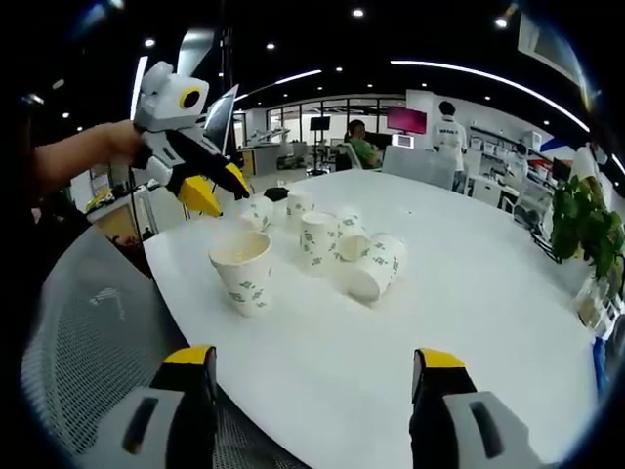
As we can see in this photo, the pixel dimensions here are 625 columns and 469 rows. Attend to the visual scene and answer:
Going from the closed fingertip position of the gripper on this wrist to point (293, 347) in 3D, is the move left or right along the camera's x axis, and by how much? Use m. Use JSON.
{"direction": "left", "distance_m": 0.033}

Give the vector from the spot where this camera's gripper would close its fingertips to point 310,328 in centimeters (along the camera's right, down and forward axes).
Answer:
(-1.5, 3.6, 10.5)

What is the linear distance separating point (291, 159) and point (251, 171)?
1038 millimetres

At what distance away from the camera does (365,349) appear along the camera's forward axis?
0.206m

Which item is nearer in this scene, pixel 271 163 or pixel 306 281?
pixel 306 281

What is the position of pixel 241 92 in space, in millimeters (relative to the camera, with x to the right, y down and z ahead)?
(-1918, -4276, 4036)

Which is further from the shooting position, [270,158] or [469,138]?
[270,158]

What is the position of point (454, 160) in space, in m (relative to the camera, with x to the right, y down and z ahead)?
(0.760, -0.493, 0.839)

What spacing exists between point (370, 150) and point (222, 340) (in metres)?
2.297

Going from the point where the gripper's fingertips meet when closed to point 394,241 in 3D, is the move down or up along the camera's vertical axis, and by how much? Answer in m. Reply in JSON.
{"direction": "up", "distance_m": 0.070}

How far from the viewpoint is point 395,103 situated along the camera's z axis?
4.069 m

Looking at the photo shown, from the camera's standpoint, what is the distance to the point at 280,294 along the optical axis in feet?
0.930

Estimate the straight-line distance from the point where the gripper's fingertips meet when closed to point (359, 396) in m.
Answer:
0.093

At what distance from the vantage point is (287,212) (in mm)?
424

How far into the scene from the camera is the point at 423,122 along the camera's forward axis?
2.233 metres

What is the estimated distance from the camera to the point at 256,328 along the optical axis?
23.1 cm

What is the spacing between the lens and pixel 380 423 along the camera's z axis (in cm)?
13.0

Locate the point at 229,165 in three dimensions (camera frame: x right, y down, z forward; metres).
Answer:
(-0.102, -0.104, 0.219)

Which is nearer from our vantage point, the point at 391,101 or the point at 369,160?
the point at 369,160

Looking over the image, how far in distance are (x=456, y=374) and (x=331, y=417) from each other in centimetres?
13.0

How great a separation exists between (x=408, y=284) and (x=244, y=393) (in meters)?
0.269

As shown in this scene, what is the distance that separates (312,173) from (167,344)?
476.3 centimetres

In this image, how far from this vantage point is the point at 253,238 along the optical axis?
0.241 meters

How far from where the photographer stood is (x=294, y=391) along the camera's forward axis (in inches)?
6.48

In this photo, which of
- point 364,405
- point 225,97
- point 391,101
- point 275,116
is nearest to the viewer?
point 364,405

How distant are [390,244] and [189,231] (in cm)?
48.1

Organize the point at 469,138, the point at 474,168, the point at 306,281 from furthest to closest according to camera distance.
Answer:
the point at 469,138
the point at 474,168
the point at 306,281
